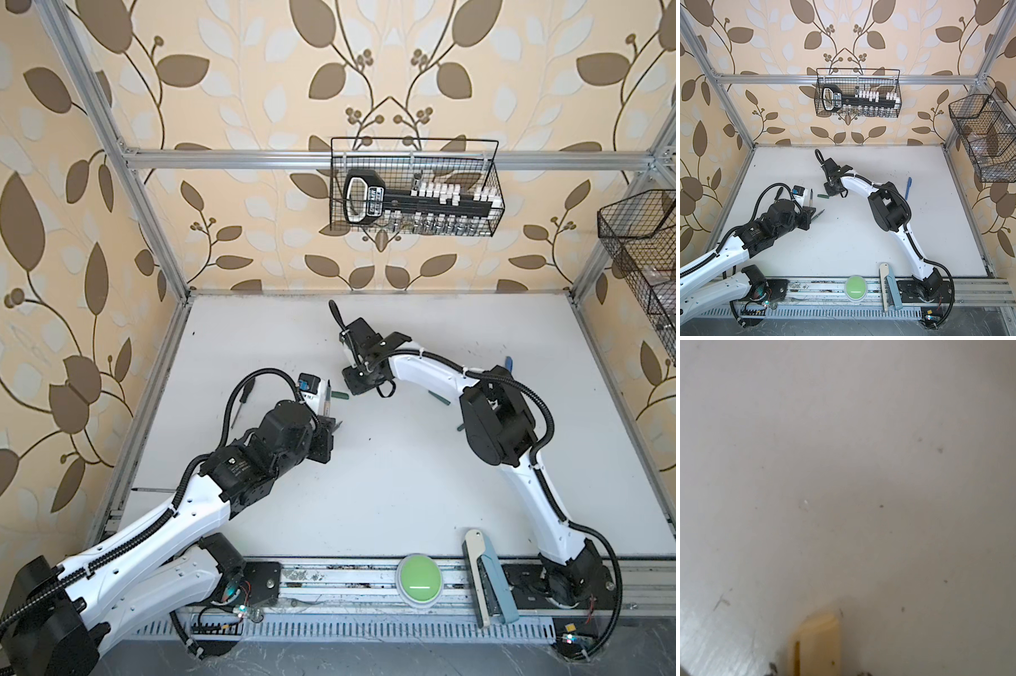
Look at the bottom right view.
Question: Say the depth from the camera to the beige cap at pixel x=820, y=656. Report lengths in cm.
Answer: Somewhere near 8.5cm.

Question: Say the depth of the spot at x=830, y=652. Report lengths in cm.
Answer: Somewhere near 8.6cm.

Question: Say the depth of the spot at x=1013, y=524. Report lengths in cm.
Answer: Somewhere near 9.9cm.

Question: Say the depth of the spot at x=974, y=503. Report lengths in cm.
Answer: Somewhere near 9.8cm.

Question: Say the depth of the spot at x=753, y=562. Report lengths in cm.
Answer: Somewhere near 9.2cm.

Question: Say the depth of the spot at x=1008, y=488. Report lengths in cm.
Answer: Somewhere near 9.9cm.

